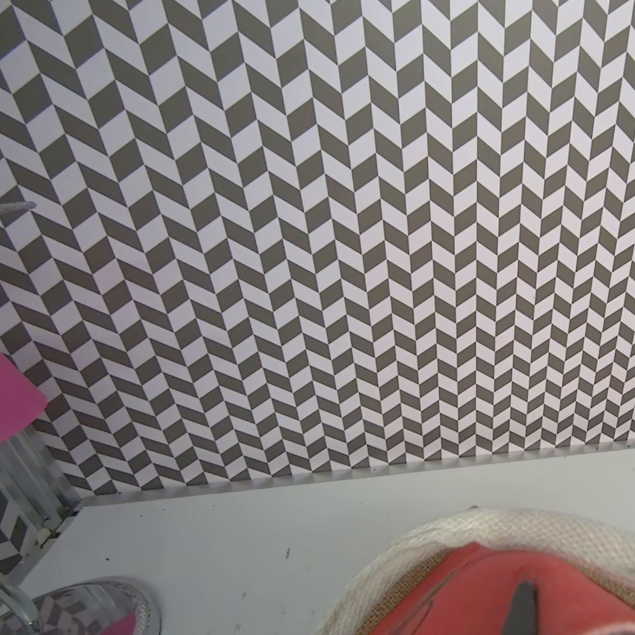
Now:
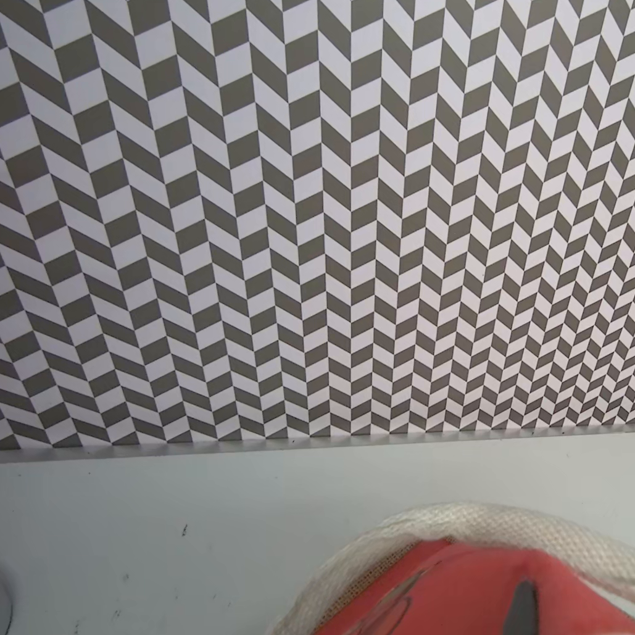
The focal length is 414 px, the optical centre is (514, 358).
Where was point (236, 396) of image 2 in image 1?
[324, 431]
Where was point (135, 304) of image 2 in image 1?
[242, 358]
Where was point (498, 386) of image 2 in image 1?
[559, 404]
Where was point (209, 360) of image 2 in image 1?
[301, 401]
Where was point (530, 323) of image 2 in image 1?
[584, 339]
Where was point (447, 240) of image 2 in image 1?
[497, 269]
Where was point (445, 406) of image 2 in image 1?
[508, 428]
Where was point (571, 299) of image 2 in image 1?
[623, 311]
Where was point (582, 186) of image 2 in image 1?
[623, 199]
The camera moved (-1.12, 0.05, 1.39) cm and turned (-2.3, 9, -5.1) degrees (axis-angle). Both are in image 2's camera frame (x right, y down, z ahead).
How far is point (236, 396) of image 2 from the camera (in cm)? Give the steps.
Same point in image 1: (324, 431)
Lens distortion: small
Without the rotation = (324, 431) rotated by (2.3, -9, 5.1) degrees = (234, 398)
Disparity in x = 234 − 236 = -2 px, too small to triangulate
Depth by eye ≈ 47.8 cm
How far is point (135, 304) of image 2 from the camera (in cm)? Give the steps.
Same point in image 1: (242, 358)
Lens distortion: small
Without the rotation = (242, 358) rotated by (2.3, -9, 5.1) degrees = (139, 310)
Disparity in y = 310 − 304 = 6 px, too small to triangulate
Depth by eye ≈ 39.6 cm
